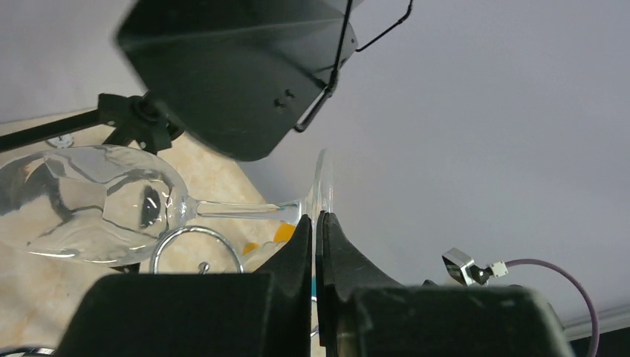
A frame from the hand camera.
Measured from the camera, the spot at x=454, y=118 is 710 millimeters away.
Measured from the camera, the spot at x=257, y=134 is 89 millimeters away.
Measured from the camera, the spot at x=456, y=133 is 719 millimeters away.
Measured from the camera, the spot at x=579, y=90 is 621 millimeters away.
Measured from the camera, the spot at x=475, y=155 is 723 millimeters away.
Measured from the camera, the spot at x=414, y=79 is 706 millimeters away.
